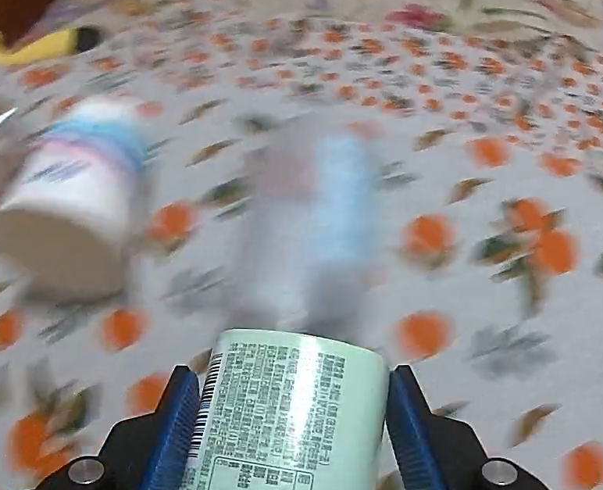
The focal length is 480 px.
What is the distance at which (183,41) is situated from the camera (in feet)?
2.338

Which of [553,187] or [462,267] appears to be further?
[553,187]

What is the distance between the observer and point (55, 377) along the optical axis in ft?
0.661

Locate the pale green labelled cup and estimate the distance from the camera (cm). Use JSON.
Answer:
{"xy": [283, 468], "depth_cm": 9.3}

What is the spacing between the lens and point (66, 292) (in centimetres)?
21.7

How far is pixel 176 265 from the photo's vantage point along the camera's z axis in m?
0.229

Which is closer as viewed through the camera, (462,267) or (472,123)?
(462,267)

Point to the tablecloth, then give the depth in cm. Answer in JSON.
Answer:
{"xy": [569, 173], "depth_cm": 24.2}

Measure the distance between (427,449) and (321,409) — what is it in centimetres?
2.5

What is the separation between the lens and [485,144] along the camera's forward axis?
25.5 centimetres

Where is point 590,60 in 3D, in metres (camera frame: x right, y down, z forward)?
(0.515, -0.331, 0.699)

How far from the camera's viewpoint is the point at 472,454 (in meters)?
0.083

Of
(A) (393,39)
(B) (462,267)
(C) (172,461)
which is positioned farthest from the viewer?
(A) (393,39)

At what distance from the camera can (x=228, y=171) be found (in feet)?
0.846

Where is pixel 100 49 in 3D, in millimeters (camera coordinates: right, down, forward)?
(-320, -316, 680)

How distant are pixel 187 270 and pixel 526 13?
875 millimetres

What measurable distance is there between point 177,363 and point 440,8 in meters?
0.840

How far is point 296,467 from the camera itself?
0.305ft
